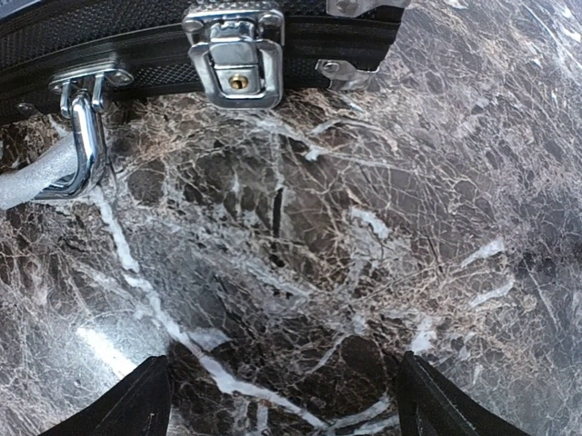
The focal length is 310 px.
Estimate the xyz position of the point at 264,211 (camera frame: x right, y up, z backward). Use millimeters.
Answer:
(-6, 3, -105)

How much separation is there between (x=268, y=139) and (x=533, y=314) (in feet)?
0.428

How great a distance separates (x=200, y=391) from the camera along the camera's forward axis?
96 mm

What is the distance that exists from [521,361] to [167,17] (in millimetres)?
174

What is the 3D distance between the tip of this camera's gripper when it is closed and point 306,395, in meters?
0.012

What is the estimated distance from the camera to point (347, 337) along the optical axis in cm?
9.8

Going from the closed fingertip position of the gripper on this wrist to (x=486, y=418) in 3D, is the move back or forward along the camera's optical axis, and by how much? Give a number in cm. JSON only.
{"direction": "back", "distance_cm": 4.2}

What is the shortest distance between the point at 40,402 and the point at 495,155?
0.226m

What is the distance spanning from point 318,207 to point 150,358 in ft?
0.250

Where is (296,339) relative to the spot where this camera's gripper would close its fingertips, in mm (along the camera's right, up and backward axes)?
(4, 12, -5)

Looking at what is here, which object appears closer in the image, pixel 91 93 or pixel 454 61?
pixel 91 93

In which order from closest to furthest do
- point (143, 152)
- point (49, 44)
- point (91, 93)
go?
point (49, 44), point (91, 93), point (143, 152)

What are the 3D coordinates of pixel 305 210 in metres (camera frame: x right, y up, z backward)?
(0.008, 0.003, -0.105)

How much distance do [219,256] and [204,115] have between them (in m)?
0.052

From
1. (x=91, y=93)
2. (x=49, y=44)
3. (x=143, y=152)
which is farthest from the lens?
(x=143, y=152)

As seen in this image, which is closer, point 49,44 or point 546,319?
point 49,44

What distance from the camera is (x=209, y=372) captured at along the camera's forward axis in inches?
3.81

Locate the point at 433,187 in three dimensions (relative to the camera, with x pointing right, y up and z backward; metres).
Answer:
(0.055, 0.011, -0.105)

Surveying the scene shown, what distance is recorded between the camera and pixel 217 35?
2.66 inches

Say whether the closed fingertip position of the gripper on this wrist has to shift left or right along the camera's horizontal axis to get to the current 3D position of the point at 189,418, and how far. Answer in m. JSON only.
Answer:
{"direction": "left", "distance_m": 0.034}

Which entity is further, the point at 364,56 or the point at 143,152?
the point at 143,152

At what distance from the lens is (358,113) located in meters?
0.110

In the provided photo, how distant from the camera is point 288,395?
0.096 metres

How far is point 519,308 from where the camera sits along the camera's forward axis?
9.8cm

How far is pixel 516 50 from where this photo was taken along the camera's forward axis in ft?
0.379

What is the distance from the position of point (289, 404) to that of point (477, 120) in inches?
5.25

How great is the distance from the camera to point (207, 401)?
0.095m
